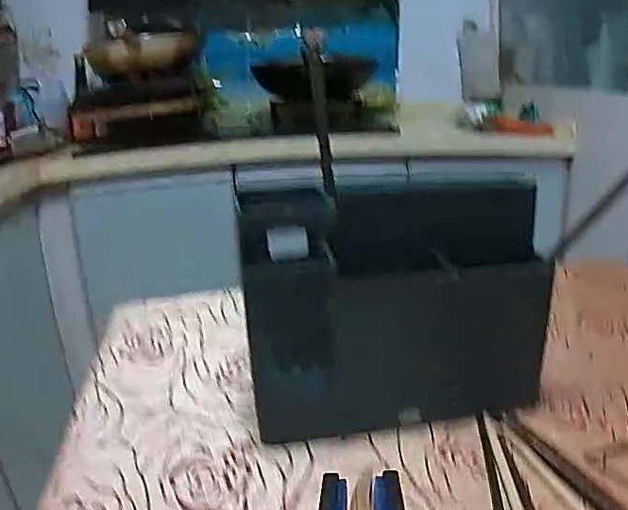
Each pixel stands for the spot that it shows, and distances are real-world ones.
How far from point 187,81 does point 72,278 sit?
0.516 metres

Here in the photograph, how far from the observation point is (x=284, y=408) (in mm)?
373

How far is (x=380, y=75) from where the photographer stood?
1699 mm

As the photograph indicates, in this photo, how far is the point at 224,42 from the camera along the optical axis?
1.641 m

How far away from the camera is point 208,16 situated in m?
1.611

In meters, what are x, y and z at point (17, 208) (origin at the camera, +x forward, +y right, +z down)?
(1.082, -0.603, -0.114)

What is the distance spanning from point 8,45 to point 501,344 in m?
1.668

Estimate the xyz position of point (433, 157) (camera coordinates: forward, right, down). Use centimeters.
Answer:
(122.8, 25.4, -21.5)

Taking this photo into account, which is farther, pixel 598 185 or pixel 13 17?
pixel 13 17

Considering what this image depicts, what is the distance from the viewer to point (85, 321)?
1280 millimetres

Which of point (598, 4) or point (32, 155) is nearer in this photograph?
point (598, 4)

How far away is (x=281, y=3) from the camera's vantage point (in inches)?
63.69

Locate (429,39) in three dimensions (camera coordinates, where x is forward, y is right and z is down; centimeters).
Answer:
(168.0, 33.8, -67.1)

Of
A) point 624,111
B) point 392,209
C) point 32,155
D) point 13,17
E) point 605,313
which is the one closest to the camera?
point 392,209

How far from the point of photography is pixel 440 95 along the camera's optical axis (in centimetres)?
174.1

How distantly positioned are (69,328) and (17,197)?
35.2 centimetres

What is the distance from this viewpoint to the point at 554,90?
4.297 ft

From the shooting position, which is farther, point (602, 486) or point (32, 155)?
point (32, 155)

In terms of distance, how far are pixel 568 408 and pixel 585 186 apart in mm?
928

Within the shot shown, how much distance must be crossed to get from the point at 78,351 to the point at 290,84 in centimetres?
80.1

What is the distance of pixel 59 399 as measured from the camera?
4.005 ft

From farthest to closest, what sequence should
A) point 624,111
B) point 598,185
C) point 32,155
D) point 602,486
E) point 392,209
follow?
point 32,155, point 598,185, point 624,111, point 392,209, point 602,486

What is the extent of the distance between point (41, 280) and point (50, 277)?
0.140ft
